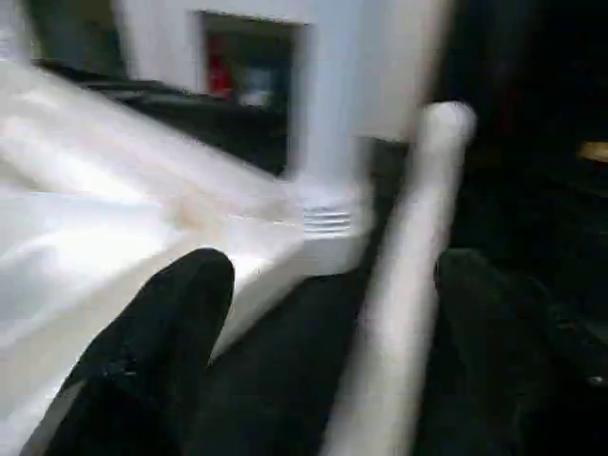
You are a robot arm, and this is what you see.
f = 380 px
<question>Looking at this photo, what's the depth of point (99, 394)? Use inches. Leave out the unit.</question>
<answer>2.3</answer>
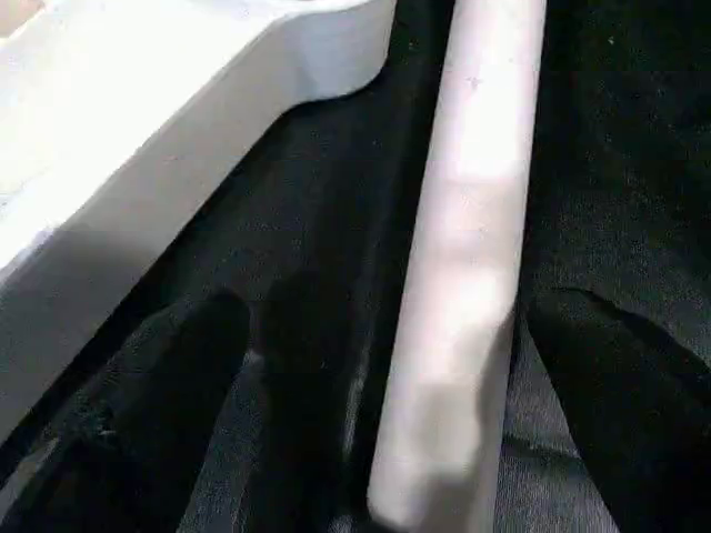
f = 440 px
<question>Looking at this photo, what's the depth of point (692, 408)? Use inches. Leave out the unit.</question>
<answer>2.3</answer>
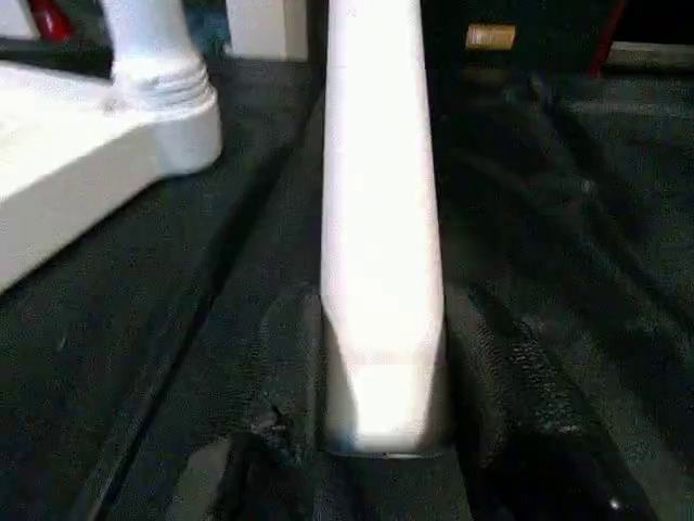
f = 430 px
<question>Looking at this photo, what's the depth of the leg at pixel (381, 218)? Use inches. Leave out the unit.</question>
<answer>4.3</answer>
